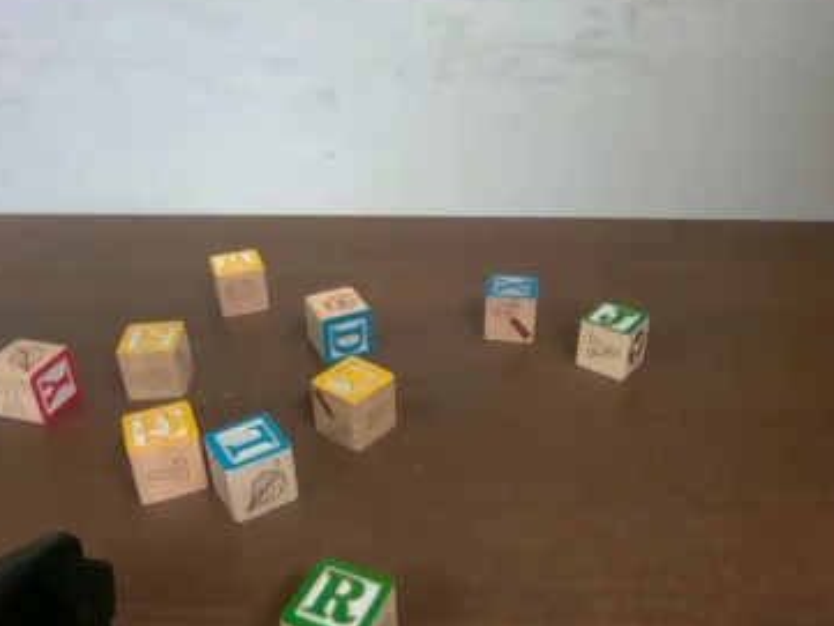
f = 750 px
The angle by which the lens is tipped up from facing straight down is 60 degrees.
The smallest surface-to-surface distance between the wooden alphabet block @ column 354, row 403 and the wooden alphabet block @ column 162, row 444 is 5.5 cm.
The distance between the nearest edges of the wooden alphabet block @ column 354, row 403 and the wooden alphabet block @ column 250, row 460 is 3.0 cm.
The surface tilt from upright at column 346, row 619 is 88 degrees.
